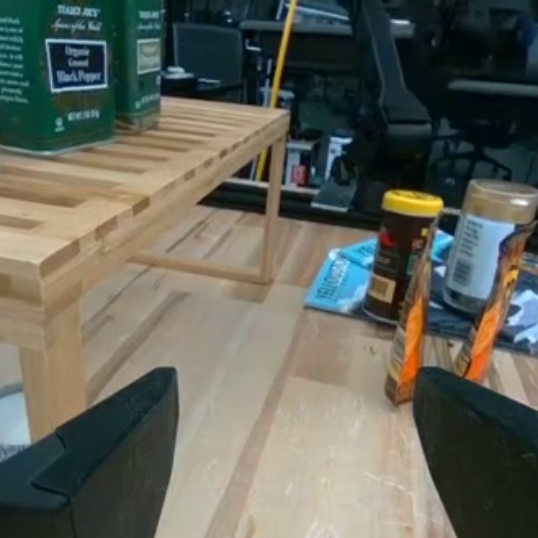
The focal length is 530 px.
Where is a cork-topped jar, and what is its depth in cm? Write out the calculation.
Pixel: (499, 206)
Edge pixels: (470, 311), (507, 182)
Apparent size = √((507 - 470)² + (311 - 182)²) = 134 px
True size ≈ 11.8 cm
Depth = focal length · true size / apparent size = 530 · 11.8 / 134 = 46.7 cm
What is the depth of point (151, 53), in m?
0.305
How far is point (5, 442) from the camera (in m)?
0.284
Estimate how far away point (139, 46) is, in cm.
29.2
